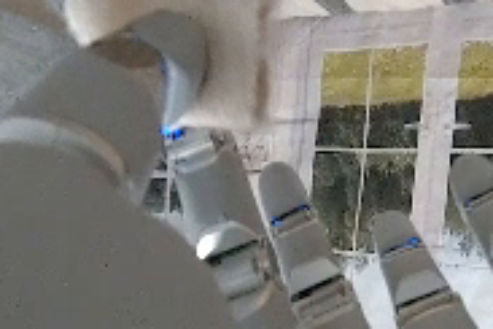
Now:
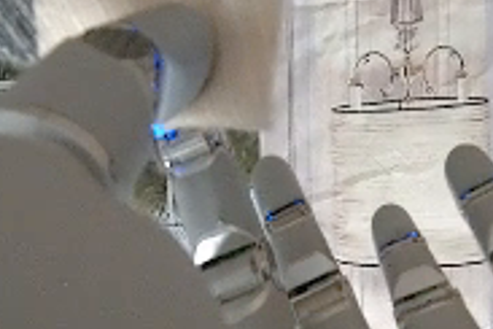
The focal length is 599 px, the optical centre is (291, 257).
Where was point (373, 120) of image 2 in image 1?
out of view
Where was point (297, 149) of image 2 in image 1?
out of view
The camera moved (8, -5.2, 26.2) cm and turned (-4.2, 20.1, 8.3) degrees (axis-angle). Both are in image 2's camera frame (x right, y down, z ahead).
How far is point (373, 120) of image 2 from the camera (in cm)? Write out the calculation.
Match in image 1: out of view, so can't triangulate
Depth: about 44.5 cm
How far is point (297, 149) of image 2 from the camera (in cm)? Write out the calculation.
Match in image 1: out of view, so can't triangulate
Depth: about 45.8 cm
